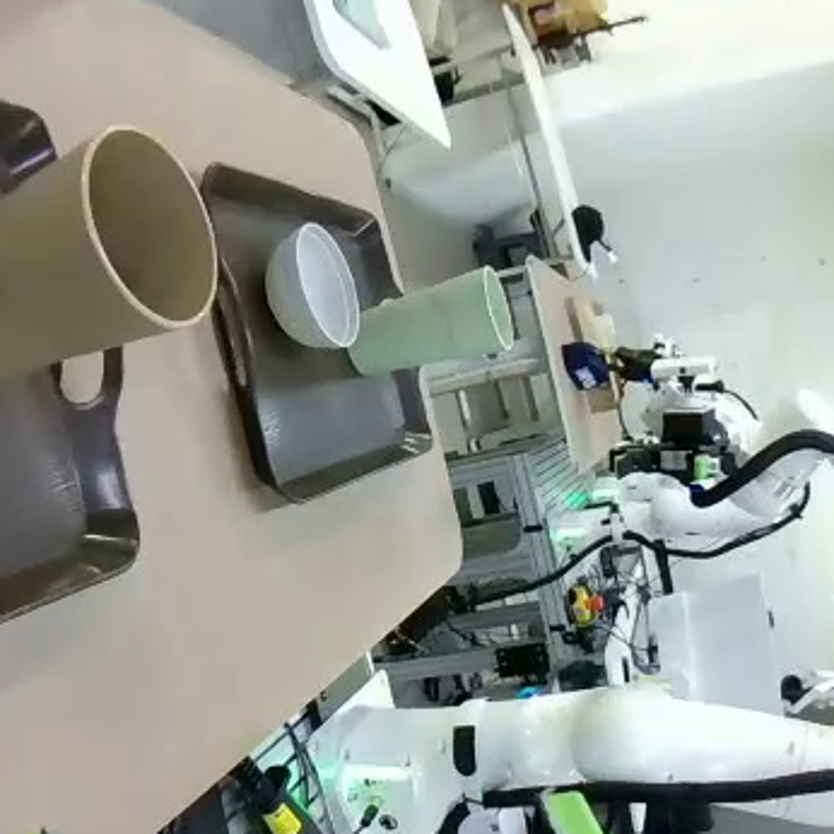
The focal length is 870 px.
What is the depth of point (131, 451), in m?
0.55
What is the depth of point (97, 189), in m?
0.35
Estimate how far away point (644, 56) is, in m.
3.61
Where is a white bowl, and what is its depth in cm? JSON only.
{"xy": [312, 292], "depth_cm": 76.6}
